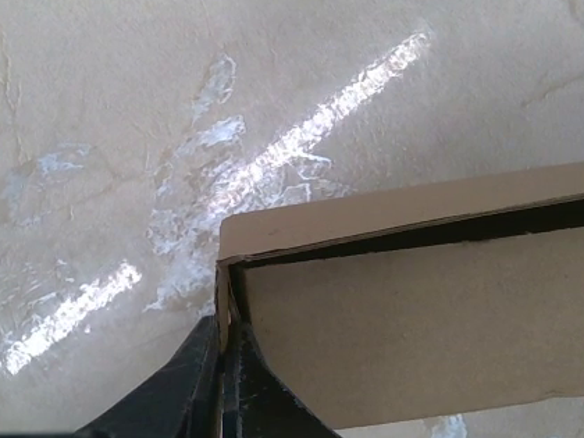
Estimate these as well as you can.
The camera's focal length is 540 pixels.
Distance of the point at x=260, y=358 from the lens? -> 11.1 cm
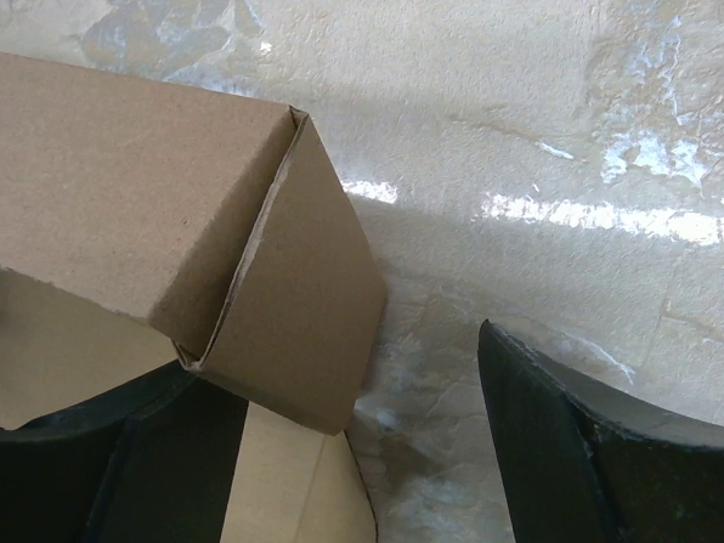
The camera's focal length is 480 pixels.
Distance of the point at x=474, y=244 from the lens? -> 16.7 cm
